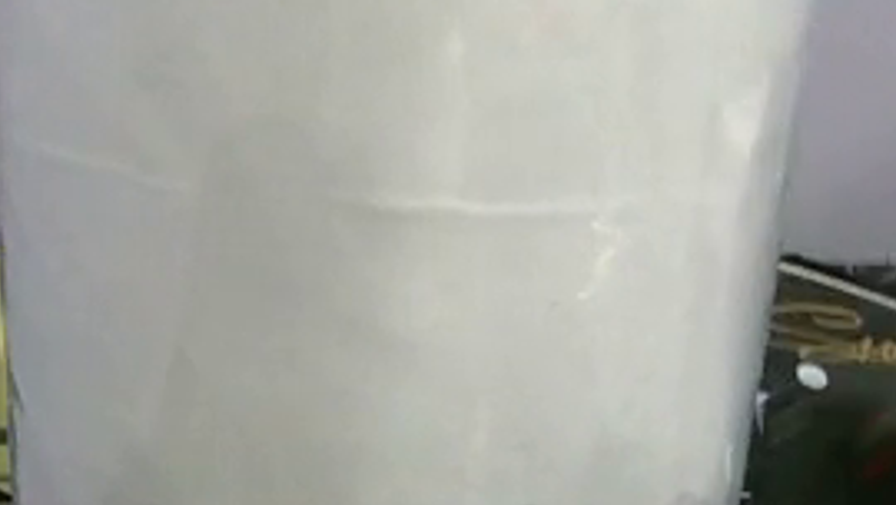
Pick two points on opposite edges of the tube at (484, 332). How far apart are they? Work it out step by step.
Actual span ≈ 5.6 cm
Opposite edges: (8, 332), (764, 332)
Span in pixels = 764 − 8 = 756 px
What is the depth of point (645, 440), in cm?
9.0
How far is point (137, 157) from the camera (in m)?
0.080
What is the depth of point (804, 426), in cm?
36.3
